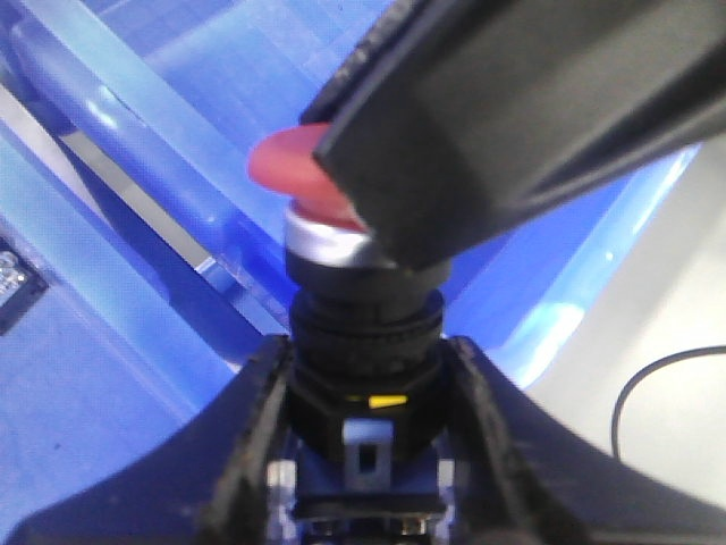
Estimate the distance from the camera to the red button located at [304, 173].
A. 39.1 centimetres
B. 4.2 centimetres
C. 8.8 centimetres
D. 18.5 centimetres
C
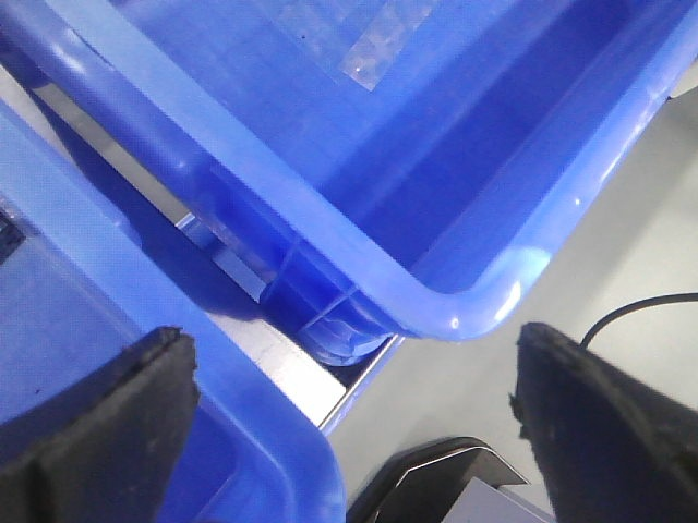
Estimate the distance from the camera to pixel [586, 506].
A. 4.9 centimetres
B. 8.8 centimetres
B
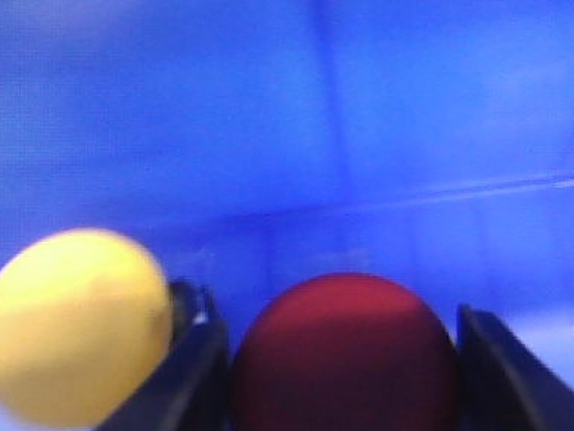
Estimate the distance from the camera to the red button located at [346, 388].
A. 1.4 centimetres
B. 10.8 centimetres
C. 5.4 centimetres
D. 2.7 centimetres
B
